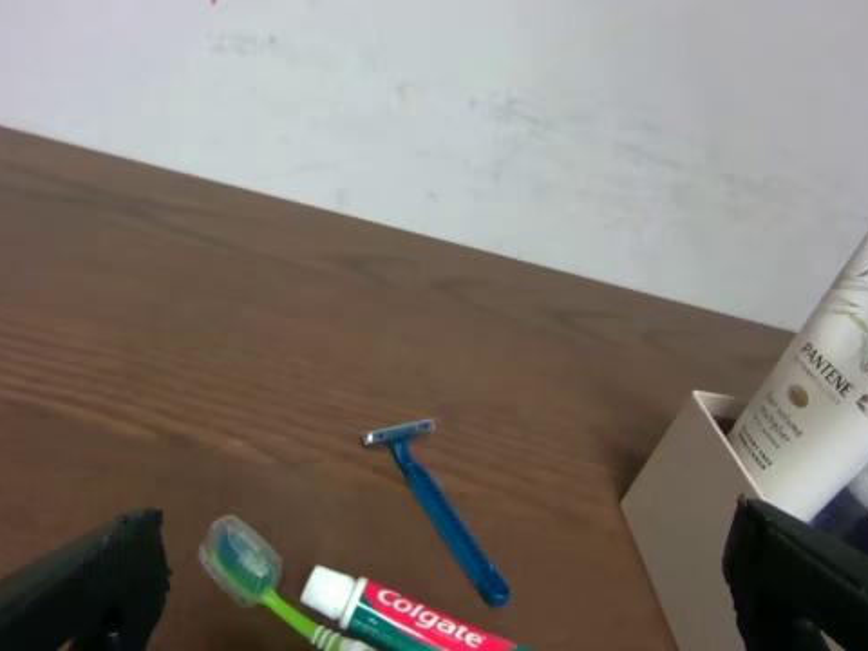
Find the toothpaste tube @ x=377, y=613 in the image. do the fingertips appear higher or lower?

higher

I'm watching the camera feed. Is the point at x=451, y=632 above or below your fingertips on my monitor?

below

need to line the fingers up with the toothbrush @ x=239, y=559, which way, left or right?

left

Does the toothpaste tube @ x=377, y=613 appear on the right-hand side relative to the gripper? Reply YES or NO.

NO

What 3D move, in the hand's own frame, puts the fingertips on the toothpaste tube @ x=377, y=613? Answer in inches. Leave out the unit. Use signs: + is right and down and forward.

-0.9, 5.6, 3.7

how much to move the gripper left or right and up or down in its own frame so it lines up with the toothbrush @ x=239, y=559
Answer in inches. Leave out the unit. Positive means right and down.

-3.2, 4.9

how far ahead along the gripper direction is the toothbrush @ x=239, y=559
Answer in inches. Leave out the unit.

4.2

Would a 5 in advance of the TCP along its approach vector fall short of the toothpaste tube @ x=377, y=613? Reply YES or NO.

NO

